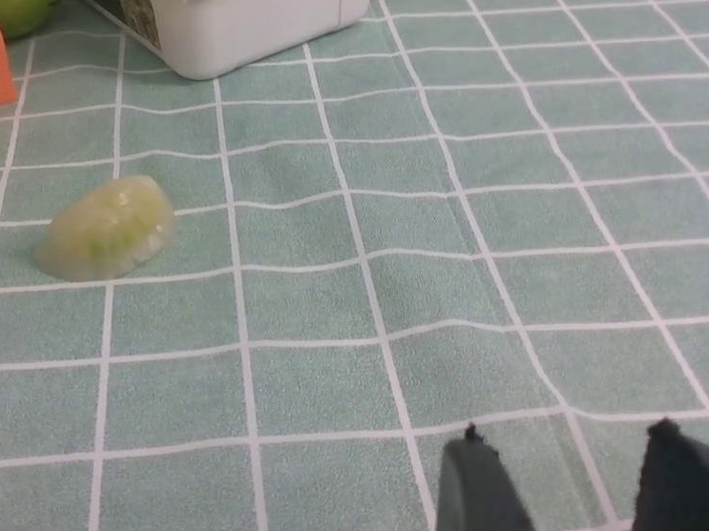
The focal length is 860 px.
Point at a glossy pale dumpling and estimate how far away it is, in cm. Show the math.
Location: (114, 228)
Endpoints: (46, 272), (165, 197)
Span in the image = √((165 − 46)² + (272 − 197)²) = 141 px
True span ≈ 5.4 cm
Distance from the camera = focal length × true span / span in the image = 860 × 5.4 / 141 = 32.9 cm
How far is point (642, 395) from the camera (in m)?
0.27
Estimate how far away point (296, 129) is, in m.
0.39
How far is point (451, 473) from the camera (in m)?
0.10
